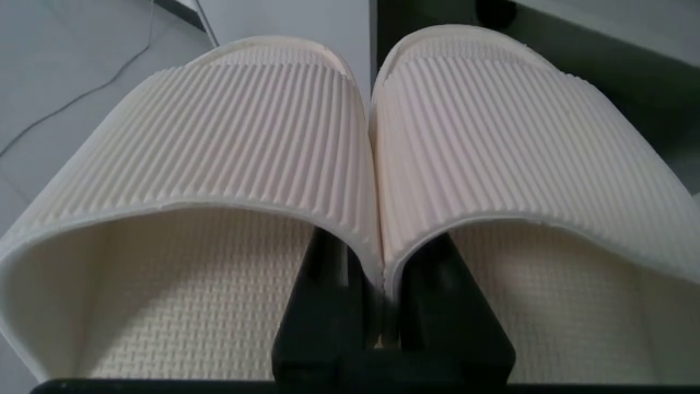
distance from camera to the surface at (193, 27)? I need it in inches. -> Roughly 37.8 inches.
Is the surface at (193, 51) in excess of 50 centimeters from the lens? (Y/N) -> Y.
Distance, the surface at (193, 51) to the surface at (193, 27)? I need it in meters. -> Roughly 0.102 meters.
